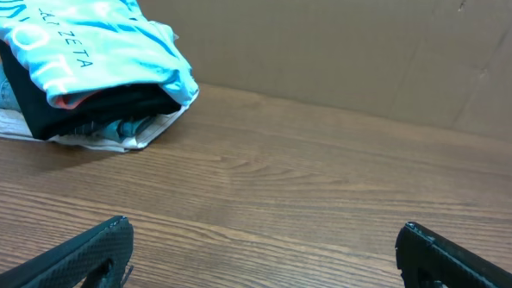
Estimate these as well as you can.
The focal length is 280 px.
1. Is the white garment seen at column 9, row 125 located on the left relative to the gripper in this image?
Yes.
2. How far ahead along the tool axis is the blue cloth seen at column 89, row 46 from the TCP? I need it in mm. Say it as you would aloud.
Two hundred sixty-one millimetres.
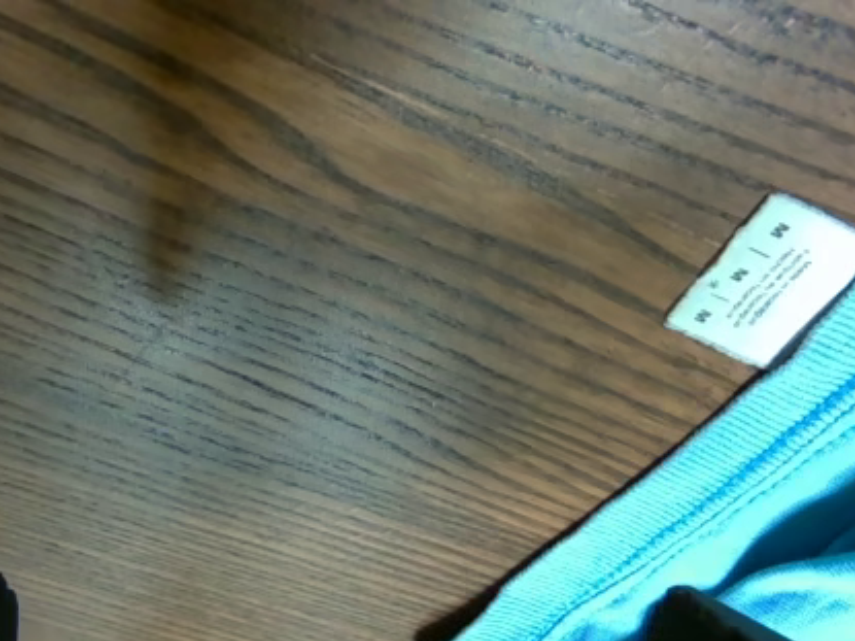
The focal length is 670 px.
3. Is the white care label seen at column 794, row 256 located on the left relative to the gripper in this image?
No.
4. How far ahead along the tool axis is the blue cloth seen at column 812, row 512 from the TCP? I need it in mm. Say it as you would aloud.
Forty-two millimetres.
